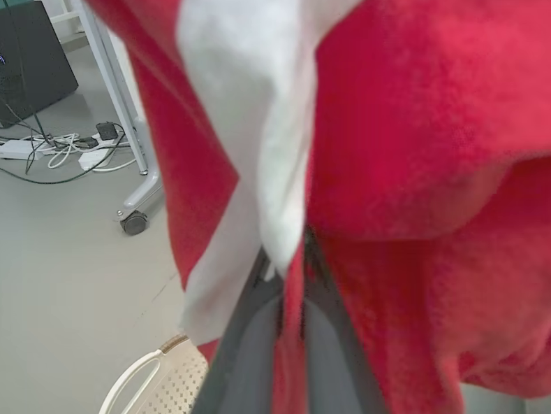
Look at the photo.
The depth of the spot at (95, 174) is 1180mm.
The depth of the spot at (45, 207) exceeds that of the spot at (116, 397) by 630mm.
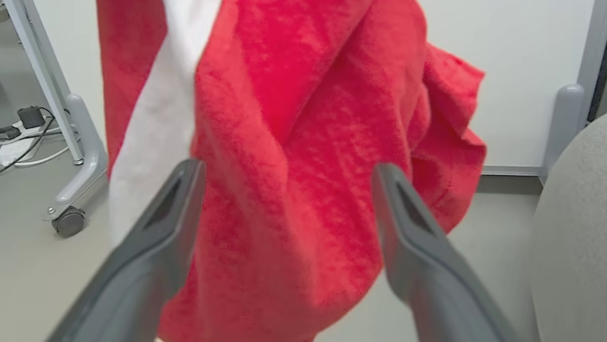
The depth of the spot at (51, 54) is 842mm.
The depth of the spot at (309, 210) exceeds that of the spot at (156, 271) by 54mm.
